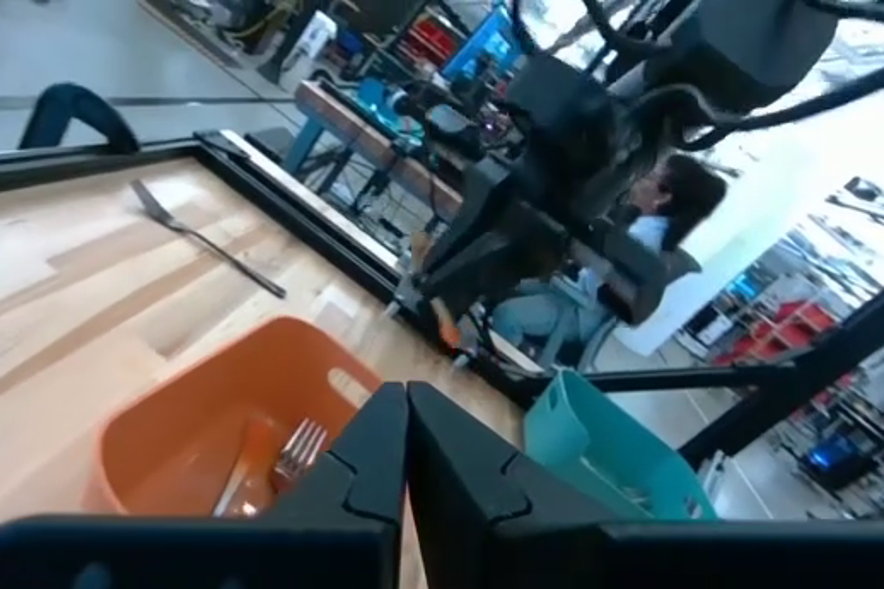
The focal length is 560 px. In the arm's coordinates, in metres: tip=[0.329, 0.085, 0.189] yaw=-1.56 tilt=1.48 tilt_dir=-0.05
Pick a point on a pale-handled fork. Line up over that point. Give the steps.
Pale-handled fork: at (309, 436)
Spot straight below the gripper: below the image
Offset right in the image ≈ 0.060 m
Offset up in the image ≈ 0.209 m
Image right, in the arm's axes = (cos(yaw), sin(yaw)) = (cos(-1.56), sin(-1.56)) = (0.011, -1.000)
Image up, in the arm's axes = (-sin(yaw), cos(yaw)) = (1.000, 0.011)
Move = offset right * image right + offset up * image up = 0.060 * (0.011, -1.000) + 0.209 * (1.000, 0.011) = (0.210, -0.058) m
Target = tip + move = (0.329, 0.085) + (0.210, -0.058) = (0.539, 0.027) m
Distance to move = sqrt(0.210^2 + (-0.058)^2) = 0.218 m
Already lined up (within 0.02 m)? 0.218 >= 0.02, so no
